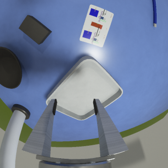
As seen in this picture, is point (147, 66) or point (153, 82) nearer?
point (147, 66)

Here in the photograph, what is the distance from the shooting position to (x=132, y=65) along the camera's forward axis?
0.209 metres

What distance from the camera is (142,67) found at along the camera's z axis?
215 millimetres

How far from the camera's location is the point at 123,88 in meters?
0.256

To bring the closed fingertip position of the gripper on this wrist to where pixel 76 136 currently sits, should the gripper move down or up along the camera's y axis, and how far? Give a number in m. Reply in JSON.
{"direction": "down", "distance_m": 0.307}

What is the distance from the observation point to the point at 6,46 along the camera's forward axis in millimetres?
132

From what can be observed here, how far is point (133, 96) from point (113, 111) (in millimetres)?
101

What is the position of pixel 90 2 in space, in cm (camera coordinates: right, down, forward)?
(1.9, -16.3, 11.2)

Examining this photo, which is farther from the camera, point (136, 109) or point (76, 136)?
point (76, 136)

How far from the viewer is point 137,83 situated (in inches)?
9.84

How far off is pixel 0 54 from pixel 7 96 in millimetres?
183

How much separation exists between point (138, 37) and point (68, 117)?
0.362 m

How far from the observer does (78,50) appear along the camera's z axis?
17.4 cm

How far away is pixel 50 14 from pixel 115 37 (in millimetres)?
149

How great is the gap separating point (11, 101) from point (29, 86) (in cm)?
14.8

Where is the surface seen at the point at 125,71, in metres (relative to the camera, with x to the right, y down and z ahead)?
(0.118, -0.034, 0.218)

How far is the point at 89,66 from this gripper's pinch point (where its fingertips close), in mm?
91

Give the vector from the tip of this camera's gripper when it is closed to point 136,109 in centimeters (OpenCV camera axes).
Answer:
(28.4, 9.9, 20.8)

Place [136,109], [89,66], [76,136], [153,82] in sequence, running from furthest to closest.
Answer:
[76,136] → [136,109] → [153,82] → [89,66]

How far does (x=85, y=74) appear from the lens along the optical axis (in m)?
0.207

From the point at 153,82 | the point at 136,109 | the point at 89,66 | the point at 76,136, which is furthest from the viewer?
the point at 76,136

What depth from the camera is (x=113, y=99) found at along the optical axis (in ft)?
0.830

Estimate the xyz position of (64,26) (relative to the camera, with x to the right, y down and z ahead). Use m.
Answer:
(-0.035, -0.117, 0.139)

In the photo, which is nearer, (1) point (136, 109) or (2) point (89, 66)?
(2) point (89, 66)

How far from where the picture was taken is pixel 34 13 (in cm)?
10.8

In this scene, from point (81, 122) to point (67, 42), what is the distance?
0.324 metres
